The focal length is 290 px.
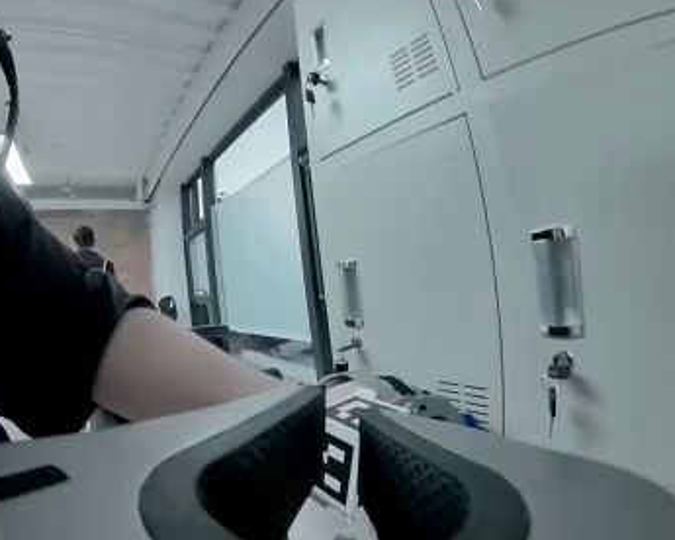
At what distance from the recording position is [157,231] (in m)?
3.263

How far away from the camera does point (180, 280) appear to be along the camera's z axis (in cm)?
339.5

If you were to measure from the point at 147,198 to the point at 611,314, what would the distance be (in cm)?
418.9

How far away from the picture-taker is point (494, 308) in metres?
0.308

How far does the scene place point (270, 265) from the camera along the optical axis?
2.233 meters

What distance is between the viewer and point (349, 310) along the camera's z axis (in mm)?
481

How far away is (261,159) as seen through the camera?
222.6cm

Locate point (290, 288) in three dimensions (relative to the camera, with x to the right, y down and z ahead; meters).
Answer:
(-0.332, 0.133, 2.078)

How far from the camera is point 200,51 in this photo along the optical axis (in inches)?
67.32

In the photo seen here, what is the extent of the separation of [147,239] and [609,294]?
420.0 centimetres

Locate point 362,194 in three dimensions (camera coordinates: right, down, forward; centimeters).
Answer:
(3.8, -11.4, 43.6)

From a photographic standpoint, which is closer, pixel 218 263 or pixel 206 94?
pixel 206 94

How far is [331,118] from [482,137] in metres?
0.268

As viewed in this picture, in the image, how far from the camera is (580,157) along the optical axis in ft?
0.735

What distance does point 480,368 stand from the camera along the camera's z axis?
12.84 inches

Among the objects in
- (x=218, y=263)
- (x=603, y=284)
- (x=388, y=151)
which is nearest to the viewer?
(x=603, y=284)

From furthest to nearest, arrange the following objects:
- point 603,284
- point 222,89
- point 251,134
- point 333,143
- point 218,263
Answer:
point 218,263 → point 251,134 → point 222,89 → point 333,143 → point 603,284

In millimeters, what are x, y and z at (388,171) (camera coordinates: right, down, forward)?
(71, -137, 393)

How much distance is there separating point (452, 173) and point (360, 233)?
0.555ft

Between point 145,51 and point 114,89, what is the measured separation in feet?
1.666

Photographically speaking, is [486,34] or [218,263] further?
[218,263]

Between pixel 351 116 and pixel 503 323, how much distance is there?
369 mm

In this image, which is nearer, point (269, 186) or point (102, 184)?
point (269, 186)
